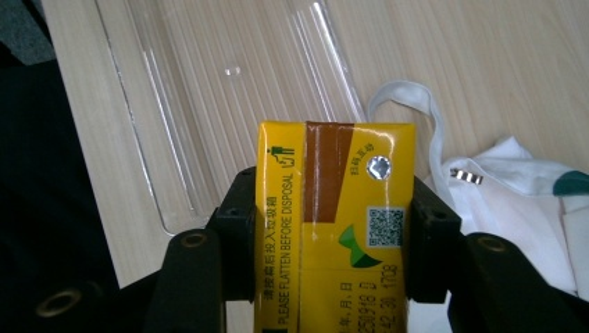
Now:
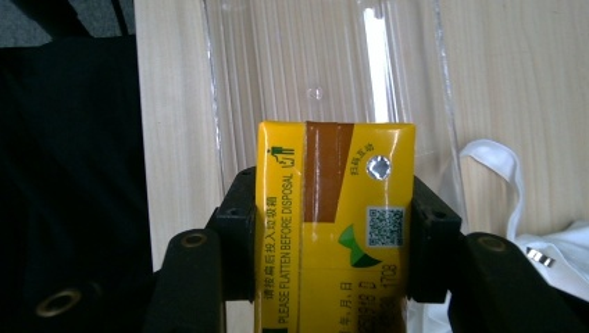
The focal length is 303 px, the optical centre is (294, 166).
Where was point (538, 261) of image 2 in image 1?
[470, 181]
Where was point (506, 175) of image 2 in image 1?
[425, 109]
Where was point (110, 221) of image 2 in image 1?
[72, 234]
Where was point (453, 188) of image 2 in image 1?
hidden
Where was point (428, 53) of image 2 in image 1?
[333, 15]
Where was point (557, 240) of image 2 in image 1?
[482, 158]
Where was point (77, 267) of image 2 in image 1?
[45, 282]
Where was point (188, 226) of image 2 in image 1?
[138, 217]
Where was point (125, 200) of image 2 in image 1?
[83, 211]
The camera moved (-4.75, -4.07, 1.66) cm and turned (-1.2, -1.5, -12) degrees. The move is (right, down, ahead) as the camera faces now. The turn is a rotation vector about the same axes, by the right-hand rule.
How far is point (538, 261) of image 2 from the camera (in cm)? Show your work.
Same point in image 1: (470, 181)
Lens distortion: small
Corrected for the turn = (470, 181) rotated by (1.2, 1.5, 12) degrees = (474, 212)
Parallax in x = 474 − 538 = -64 px
Pixels from centre = 474 − 294 = 180 px
Depth = (focal length × move right − pixels from centre × move ahead) / parallax = (303 × (-4.75) − 180 × 1.66) / (-64) = (-1439.25 − 298.8) / (-64) = -1738.05 / (-64) = 27.2 cm
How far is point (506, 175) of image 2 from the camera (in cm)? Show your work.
Same point in image 1: (425, 109)
Lens distortion: small
Corrected for the turn = (425, 109) rotated by (1.2, 1.5, 12) degrees = (445, 132)
Parallax in x = 445 − 506 = -61 px
Pixels from centre = 445 − 294 = 151 px
Depth = (focal length × move right − pixels from centre × move ahead) / parallax = (303 × (-4.75) − 151 × 1.66) / (-61) = (-1439.25 − 250.66) / (-61) = -1689.91 / (-61) = 27.7 cm
